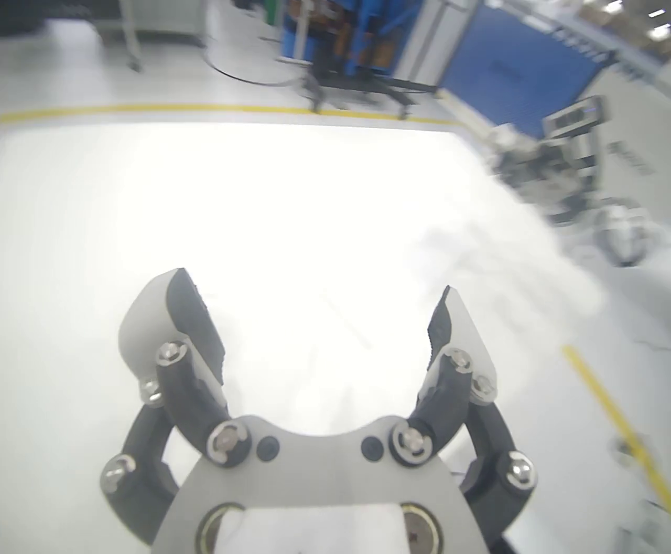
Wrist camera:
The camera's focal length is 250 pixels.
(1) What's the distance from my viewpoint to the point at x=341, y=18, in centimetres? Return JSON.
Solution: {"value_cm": 224.4}
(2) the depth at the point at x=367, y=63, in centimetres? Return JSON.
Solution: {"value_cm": 247.6}
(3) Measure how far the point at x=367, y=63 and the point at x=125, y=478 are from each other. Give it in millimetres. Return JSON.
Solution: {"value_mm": 3328}
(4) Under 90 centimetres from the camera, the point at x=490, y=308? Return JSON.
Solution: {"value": true}
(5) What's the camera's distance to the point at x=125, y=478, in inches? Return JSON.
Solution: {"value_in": 2.5}
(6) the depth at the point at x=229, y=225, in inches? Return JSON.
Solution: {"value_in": 12.9}
